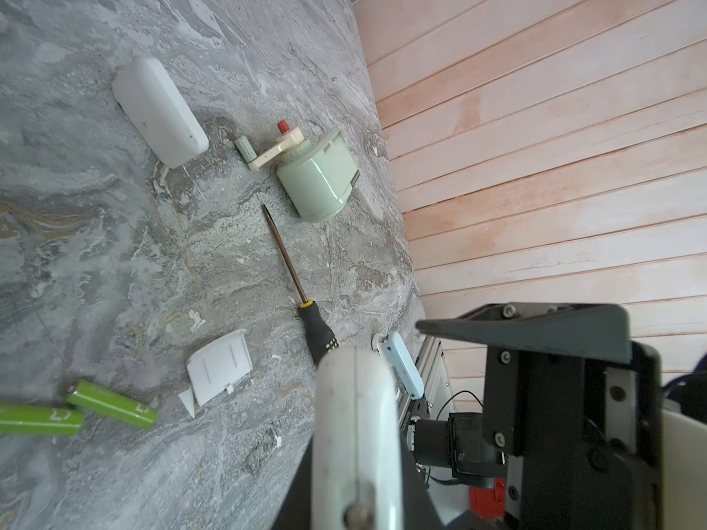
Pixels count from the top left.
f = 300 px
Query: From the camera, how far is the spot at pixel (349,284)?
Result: 40.1 cm
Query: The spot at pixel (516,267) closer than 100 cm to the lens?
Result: Yes
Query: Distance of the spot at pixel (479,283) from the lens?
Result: 69.1 cm
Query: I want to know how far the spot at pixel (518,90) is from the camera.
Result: 57.7 cm
